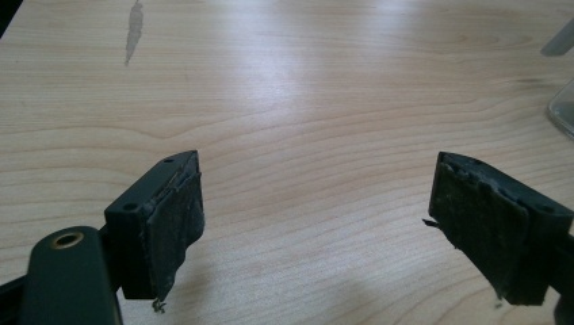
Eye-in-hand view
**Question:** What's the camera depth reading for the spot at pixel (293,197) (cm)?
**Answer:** 13.9

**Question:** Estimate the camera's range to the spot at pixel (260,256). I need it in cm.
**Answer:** 11.8

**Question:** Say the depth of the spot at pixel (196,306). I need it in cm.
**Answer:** 10.3

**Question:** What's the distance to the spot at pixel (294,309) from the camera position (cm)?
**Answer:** 10.8

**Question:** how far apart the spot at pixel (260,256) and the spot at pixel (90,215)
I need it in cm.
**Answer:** 7.0

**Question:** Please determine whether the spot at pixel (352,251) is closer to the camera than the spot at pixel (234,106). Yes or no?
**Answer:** Yes

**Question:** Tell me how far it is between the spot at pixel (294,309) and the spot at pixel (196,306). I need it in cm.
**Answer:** 3.5

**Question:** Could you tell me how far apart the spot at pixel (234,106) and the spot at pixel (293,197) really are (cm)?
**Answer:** 6.8

